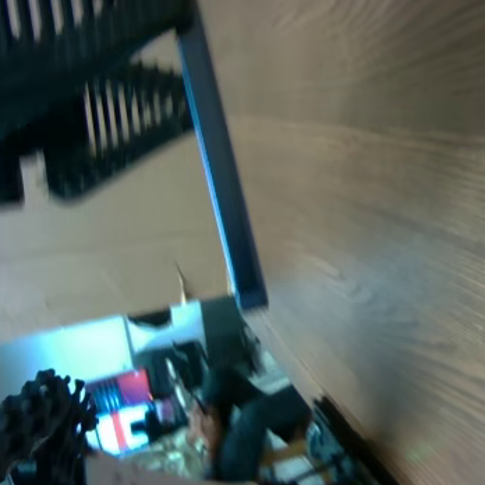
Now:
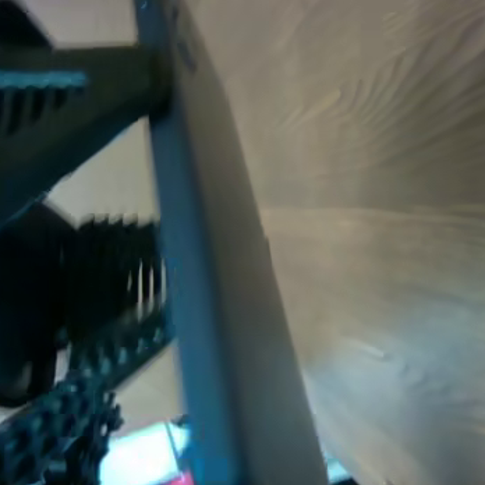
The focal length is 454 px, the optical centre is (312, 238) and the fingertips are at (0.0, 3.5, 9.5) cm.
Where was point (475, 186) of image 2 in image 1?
[452, 112]
